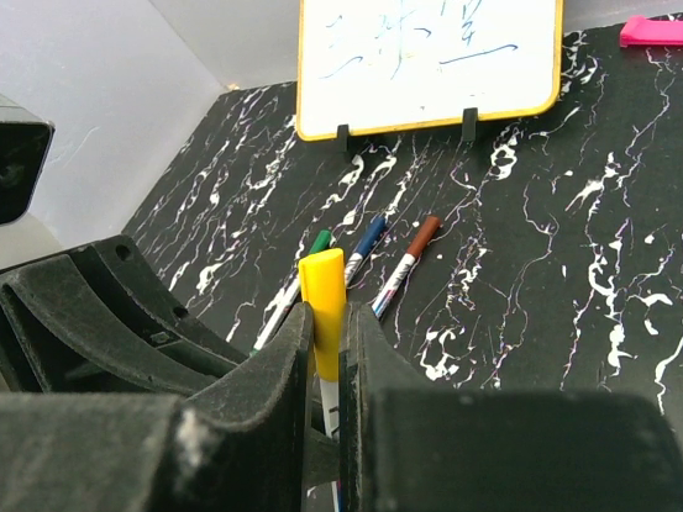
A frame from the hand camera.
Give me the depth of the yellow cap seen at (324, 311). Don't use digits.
fourteen centimetres
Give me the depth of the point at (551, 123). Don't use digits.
forty-three centimetres
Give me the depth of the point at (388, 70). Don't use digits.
fifty-one centimetres
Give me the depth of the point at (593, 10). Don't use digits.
forty-eight centimetres
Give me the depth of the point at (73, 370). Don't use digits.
fifteen centimetres
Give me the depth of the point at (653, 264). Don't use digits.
thirty-one centimetres
